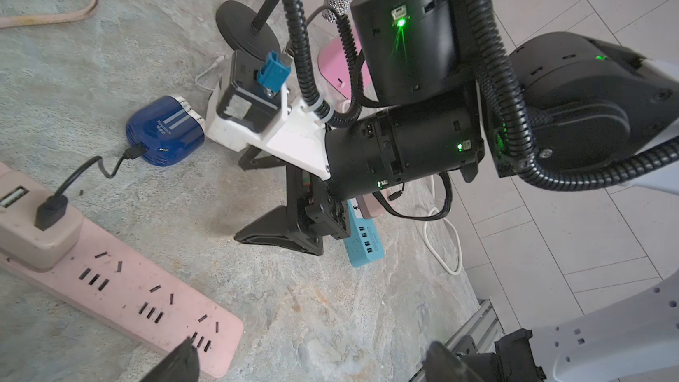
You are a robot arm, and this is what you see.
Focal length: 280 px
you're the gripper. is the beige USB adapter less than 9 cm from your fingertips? nope
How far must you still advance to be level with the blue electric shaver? Moving straight along its axis, the tool tip reaches the level of the blue electric shaver after 19.5 cm.
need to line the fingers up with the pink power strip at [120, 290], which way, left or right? The pink power strip is positioned to the gripper's left.
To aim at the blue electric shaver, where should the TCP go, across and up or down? To center the blue electric shaver on the tool axis, the gripper moves 13.8 cm to the left and 1.5 cm up.
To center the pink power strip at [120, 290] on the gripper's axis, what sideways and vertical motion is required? In the tool frame, pointing the fingers straight at the pink power strip at [120, 290] calls for a shift of 13.8 cm to the left and 6.0 cm down.
